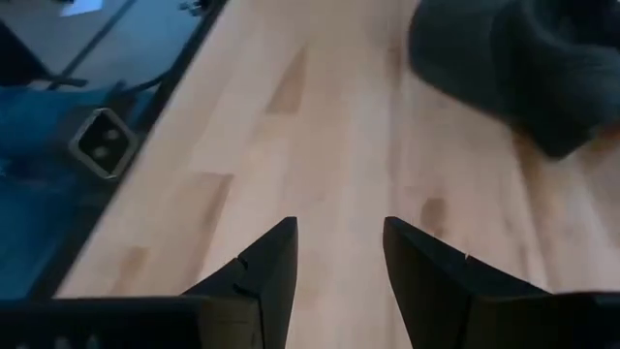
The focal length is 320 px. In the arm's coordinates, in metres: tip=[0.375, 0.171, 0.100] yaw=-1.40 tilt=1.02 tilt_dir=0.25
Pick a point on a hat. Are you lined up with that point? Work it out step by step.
Hat: pixel (524, 58)
Spot straight below the gripper: (354, 310)
Offset right in the image: about 0.144 m
Offset up in the image: about 0.168 m
Image right, in the arm's axes = (cos(yaw), sin(yaw)) = (cos(-1.40), sin(-1.40)) = (0.170, -0.985)
Image up, in the arm's axes = (-sin(yaw), cos(yaw)) = (0.985, 0.170)
Move = offset right * image right + offset up * image up = 0.144 * (0.170, -0.985) + 0.168 * (0.985, 0.170) = (0.190, -0.113) m
Goal = tip + move = (0.375, 0.171) + (0.190, -0.113) = (0.565, 0.058) m
Distance to move = sqrt(0.190^2 + (-0.113)^2) = 0.221 m
Lined up (within 0.02 m)? 0.221 >= 0.02, so no
